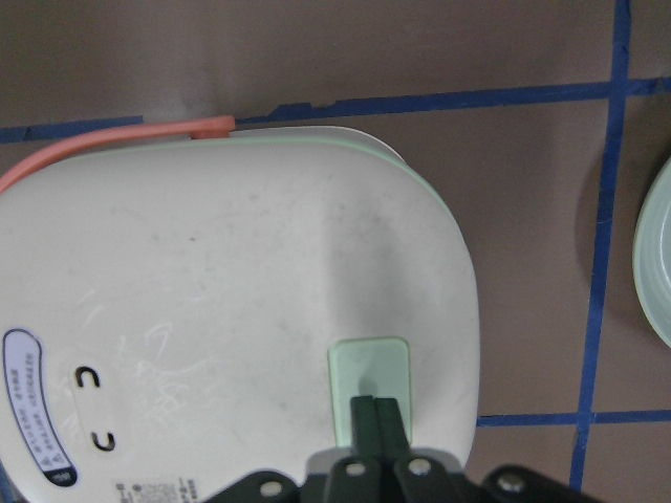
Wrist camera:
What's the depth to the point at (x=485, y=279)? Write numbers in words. three hundred thirty-seven millimetres
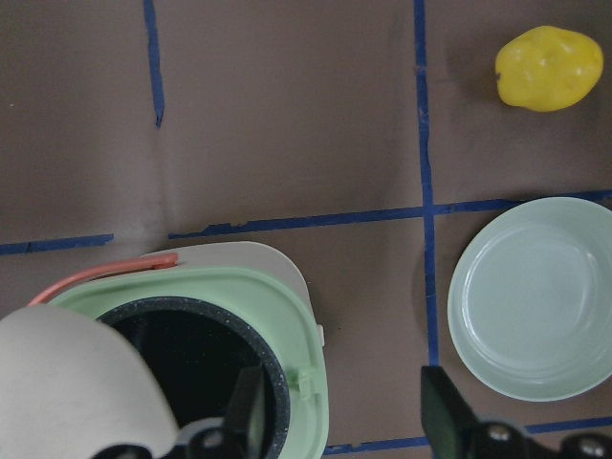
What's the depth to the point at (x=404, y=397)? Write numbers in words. four hundred fifty millimetres
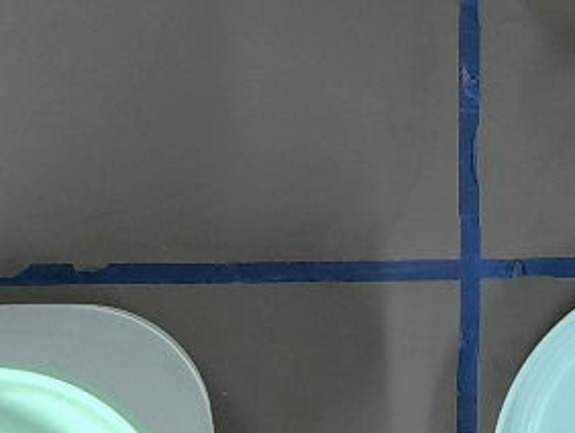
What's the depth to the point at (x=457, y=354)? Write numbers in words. four hundred sixty millimetres
